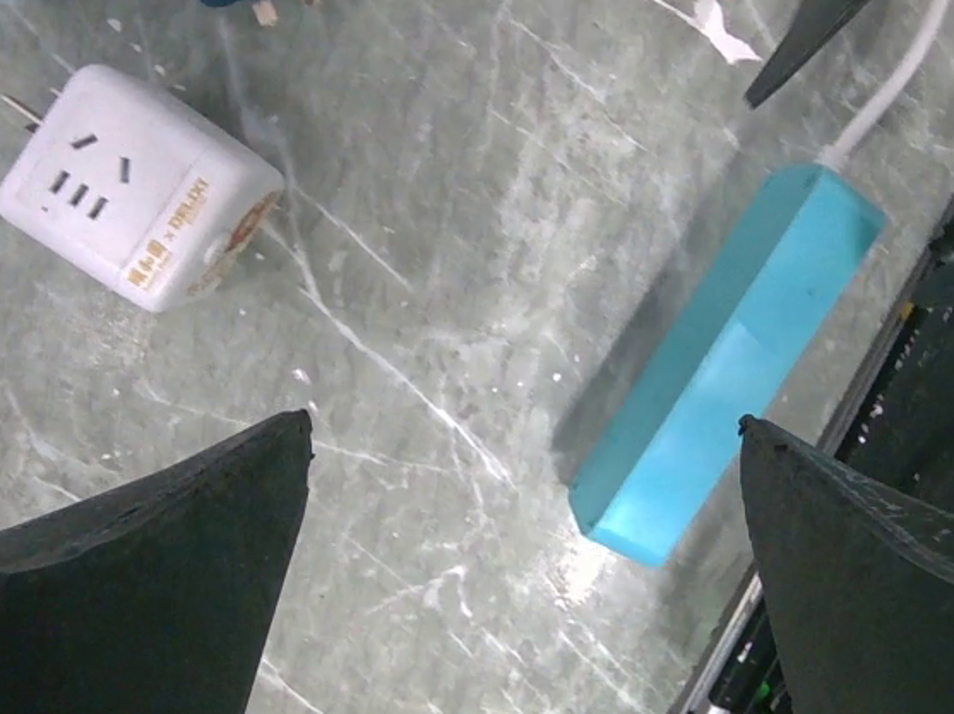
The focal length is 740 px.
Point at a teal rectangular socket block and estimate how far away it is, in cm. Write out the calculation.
Pixel: (809, 226)
Opposite edges: (604, 544), (840, 180)
Apparent span = √((840 - 604)² + (544 - 180)²) = 434 px
True span ≈ 15.3 cm
Depth = focal length · true span / apparent span = 740 · 15.3 / 434 = 26.1 cm
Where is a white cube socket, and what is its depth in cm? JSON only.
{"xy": [139, 190], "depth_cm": 22.2}
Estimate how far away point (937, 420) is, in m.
0.327
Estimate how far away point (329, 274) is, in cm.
28.9
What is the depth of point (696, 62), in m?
0.290
